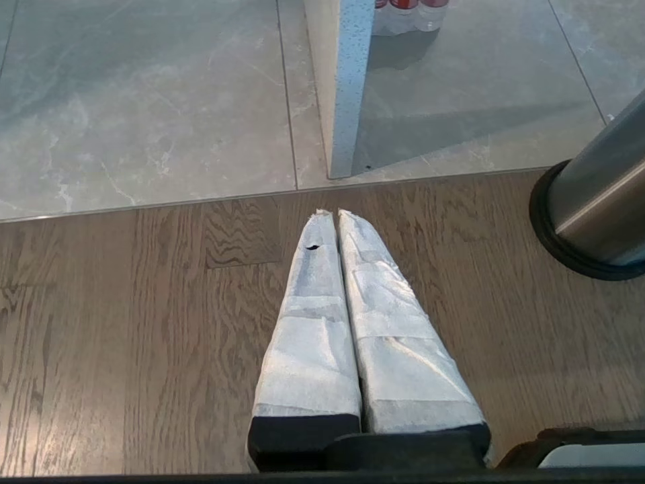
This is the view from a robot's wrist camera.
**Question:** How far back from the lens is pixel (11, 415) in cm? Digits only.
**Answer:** 63.6

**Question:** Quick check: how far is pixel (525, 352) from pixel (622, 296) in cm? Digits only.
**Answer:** 20.0

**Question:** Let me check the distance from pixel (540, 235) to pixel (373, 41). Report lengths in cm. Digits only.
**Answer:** 53.8

